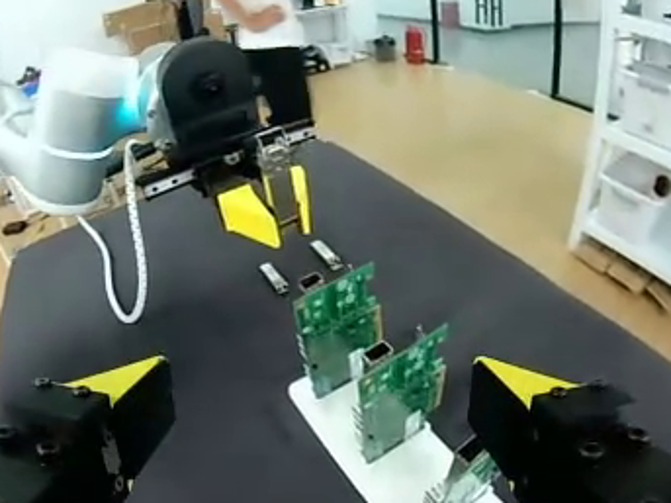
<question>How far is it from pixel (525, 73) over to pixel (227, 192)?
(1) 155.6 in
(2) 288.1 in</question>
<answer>1</answer>
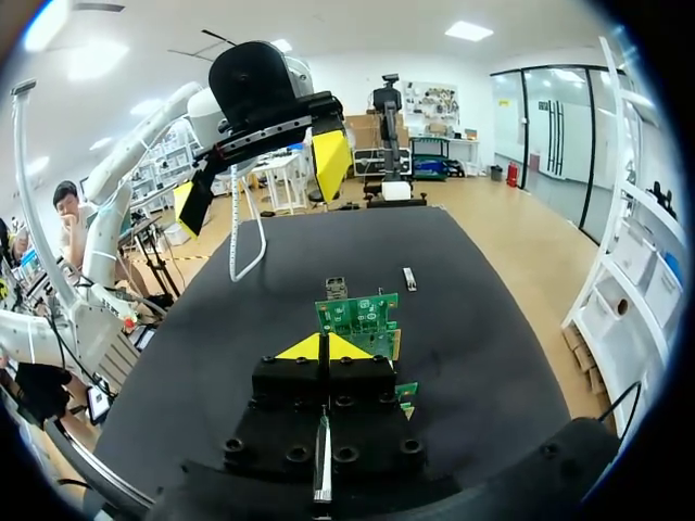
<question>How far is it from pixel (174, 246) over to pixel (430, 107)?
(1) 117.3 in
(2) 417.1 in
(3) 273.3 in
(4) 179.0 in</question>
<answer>4</answer>
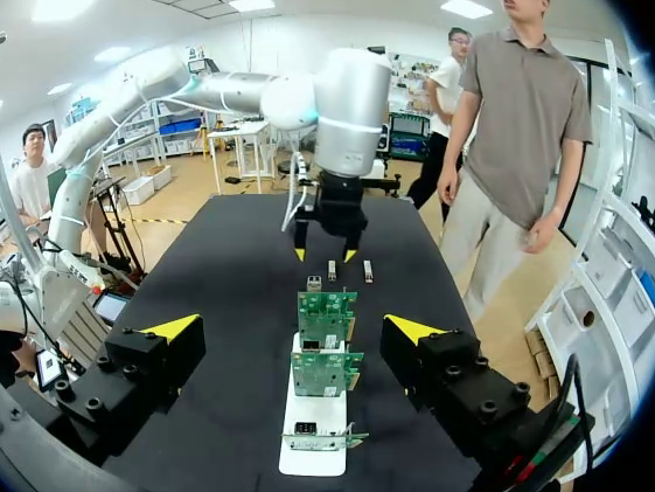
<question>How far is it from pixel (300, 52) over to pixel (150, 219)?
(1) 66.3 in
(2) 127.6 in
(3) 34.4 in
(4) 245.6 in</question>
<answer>2</answer>
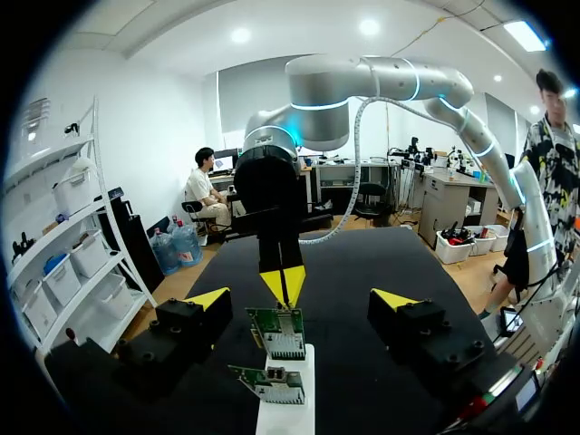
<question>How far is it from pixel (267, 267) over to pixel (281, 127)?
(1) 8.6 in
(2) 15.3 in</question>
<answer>1</answer>
